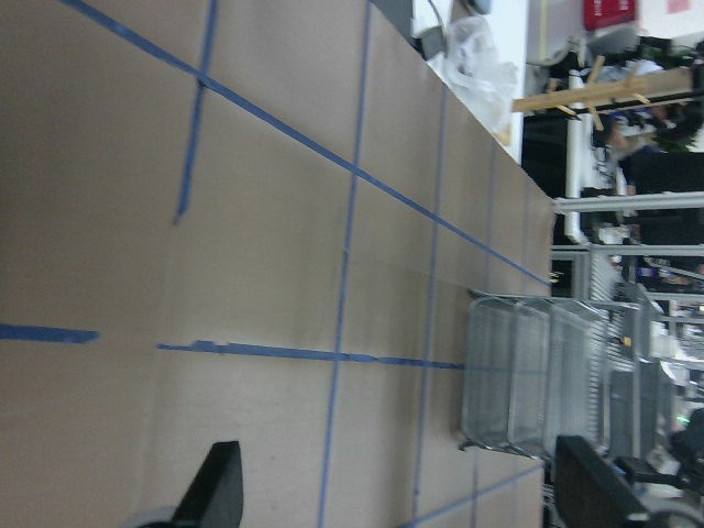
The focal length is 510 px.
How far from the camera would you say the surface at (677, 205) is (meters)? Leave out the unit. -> 1.221
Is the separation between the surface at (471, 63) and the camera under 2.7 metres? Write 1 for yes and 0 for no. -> 1
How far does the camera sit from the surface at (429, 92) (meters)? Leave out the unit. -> 0.869
